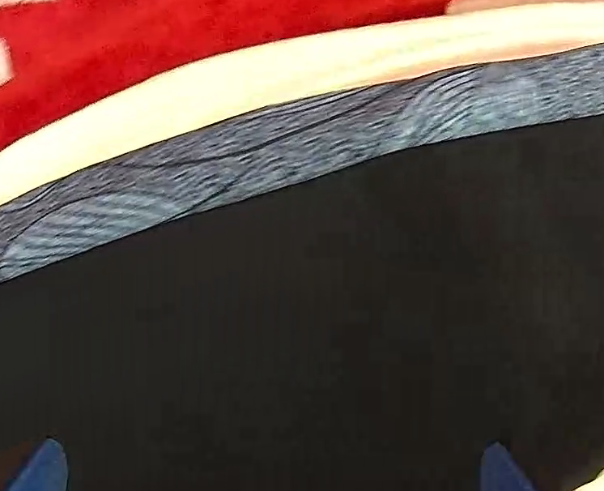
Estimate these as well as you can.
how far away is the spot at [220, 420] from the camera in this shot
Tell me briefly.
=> About 197 mm.
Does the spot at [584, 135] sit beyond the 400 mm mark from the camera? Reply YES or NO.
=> NO
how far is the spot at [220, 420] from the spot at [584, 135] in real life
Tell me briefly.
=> Roughly 240 mm in a straight line.
